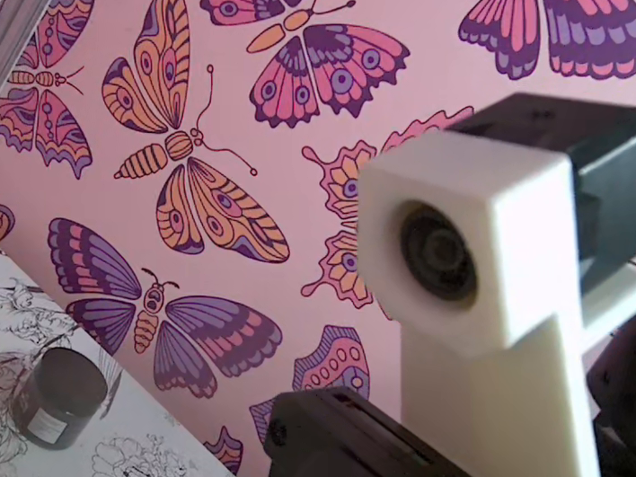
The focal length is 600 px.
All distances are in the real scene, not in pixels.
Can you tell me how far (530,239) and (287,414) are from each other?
0.085m

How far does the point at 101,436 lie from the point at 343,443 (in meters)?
0.512

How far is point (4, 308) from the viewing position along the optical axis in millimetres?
628

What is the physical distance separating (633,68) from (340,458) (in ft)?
1.990

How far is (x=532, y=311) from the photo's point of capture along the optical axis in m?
0.115

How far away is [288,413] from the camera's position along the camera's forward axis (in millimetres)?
167

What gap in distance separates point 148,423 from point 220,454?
0.130 metres

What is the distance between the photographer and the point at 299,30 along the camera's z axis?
0.682 meters

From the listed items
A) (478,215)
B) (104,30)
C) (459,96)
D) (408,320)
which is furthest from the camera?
(104,30)

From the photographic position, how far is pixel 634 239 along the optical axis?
0.426 ft

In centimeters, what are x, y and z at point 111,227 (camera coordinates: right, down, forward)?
(-26.7, -1.3, 73.8)

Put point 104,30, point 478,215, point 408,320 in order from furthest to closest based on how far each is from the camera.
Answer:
1. point 104,30
2. point 408,320
3. point 478,215

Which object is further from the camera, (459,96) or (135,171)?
(135,171)

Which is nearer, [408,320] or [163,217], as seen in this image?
[408,320]

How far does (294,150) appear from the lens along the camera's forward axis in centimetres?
69.8

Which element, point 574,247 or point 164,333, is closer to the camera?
point 574,247

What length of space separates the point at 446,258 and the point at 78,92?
27.94 inches

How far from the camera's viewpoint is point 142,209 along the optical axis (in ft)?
2.398

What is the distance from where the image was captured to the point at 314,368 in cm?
72.3

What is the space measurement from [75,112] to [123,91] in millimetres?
71

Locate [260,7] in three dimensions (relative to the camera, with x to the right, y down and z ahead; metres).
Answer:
(-0.071, -0.242, 0.685)

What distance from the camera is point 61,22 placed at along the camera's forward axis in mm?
718

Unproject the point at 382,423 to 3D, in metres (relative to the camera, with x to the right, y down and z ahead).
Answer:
(0.016, 0.047, 0.166)
